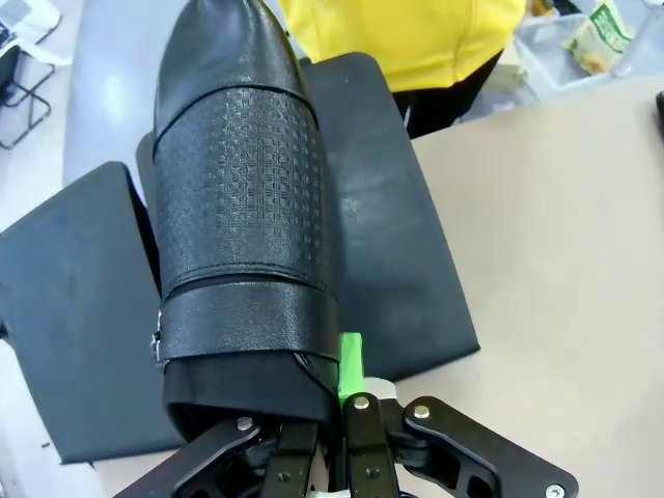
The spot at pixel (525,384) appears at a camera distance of 12.3 in.
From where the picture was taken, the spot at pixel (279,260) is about 4.4 in away.
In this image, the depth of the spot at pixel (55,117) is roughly 66.7 in.
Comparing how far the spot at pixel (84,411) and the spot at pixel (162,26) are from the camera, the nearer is the spot at pixel (84,411).
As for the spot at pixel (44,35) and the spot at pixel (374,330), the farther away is the spot at pixel (44,35).
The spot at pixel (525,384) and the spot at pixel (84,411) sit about 16.7 in from each other.
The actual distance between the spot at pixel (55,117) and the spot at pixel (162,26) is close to 32.8 in.
